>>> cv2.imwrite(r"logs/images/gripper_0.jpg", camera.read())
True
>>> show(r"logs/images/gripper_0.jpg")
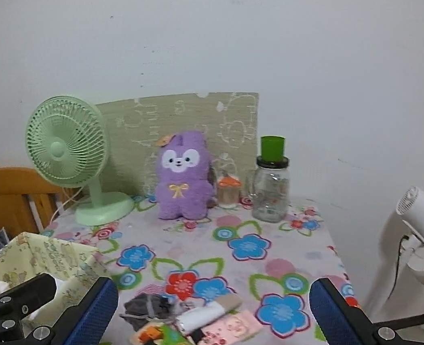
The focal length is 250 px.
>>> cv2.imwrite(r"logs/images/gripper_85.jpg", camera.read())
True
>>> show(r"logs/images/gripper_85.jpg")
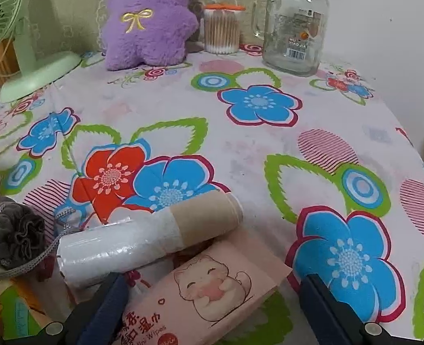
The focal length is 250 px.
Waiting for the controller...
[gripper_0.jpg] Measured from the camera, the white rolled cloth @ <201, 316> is 0.29 m away.
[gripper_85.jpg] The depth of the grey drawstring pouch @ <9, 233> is 0.09 m.
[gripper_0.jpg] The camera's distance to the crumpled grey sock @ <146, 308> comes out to 0.28 m.
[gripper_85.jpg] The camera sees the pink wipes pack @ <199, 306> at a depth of 0.09 m.
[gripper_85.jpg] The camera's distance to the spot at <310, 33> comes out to 0.26 m.
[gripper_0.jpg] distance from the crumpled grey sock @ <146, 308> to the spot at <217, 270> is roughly 0.15 m
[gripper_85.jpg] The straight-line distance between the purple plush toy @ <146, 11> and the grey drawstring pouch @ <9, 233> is 0.31 m.
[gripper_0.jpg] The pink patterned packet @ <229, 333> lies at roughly 0.27 m from the camera.
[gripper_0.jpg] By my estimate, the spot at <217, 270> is 0.40 m from the camera.
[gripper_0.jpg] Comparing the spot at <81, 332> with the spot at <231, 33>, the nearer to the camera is the spot at <81, 332>.
